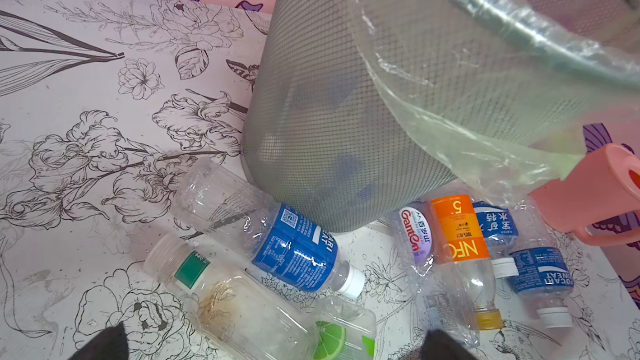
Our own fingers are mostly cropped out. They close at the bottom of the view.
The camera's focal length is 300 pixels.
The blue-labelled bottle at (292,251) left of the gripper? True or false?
False
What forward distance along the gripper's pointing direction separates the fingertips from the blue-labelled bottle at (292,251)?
Approximately 17cm
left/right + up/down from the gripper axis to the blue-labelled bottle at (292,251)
Right: 2cm, down: 10cm
